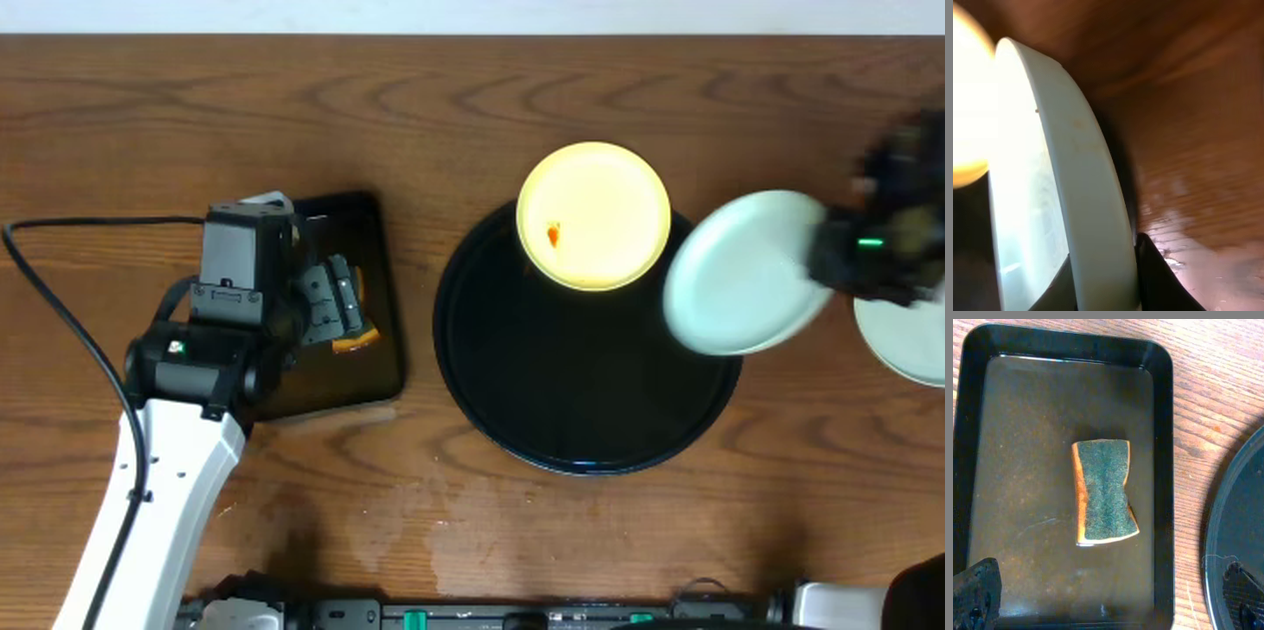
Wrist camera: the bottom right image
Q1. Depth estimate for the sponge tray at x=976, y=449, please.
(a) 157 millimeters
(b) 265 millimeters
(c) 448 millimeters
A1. b

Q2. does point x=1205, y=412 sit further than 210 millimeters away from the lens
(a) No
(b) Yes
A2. b

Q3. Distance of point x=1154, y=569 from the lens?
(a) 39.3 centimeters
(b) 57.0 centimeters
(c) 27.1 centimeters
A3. c

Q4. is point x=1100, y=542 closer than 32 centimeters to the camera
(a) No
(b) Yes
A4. b

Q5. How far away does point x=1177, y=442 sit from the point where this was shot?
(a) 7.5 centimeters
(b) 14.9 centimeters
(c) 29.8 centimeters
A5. c

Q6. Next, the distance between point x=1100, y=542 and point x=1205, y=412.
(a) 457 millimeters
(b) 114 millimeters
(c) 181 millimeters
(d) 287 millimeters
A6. c

